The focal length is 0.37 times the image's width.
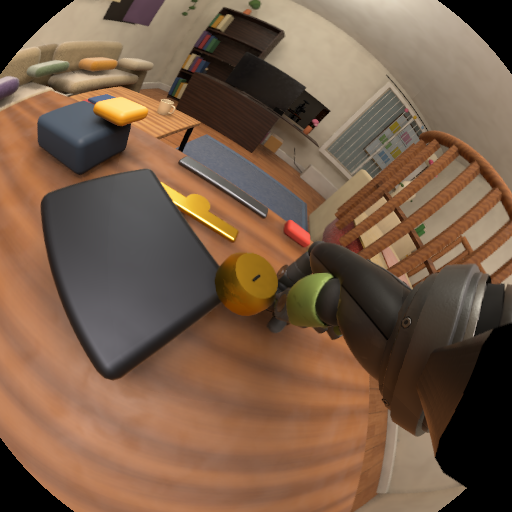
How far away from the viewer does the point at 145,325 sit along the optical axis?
83 millimetres

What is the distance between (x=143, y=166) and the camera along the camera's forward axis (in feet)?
0.658

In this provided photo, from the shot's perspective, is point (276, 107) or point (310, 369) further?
point (276, 107)

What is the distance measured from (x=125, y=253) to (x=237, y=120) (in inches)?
111.24

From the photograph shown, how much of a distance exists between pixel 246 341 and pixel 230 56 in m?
3.735

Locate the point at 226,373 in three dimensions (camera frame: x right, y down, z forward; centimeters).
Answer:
(-2.5, 10.0, 13.8)

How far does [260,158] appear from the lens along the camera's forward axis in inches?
102.17

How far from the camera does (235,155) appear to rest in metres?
2.144

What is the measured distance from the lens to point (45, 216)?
66 millimetres

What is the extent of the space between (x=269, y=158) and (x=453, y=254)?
3243 mm

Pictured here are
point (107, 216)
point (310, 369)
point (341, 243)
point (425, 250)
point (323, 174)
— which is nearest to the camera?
point (107, 216)

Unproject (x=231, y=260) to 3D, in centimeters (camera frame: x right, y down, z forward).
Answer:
(-1.6, 0.3, 12.0)

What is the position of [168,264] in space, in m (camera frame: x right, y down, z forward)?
(-0.055, 0.005, 0.109)

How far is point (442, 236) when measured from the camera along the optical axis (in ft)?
1.481

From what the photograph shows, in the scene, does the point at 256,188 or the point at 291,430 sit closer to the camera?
the point at 291,430

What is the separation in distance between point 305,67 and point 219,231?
12.002ft

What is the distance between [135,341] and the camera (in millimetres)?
75

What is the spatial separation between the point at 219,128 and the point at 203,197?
277.4 centimetres

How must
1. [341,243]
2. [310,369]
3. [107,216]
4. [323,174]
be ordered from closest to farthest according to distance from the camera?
[107,216]
[310,369]
[341,243]
[323,174]

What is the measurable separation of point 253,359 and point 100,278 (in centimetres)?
14.3

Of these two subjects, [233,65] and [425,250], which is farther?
[233,65]

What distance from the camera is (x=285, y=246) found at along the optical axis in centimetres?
28.3

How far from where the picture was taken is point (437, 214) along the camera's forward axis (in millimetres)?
2071
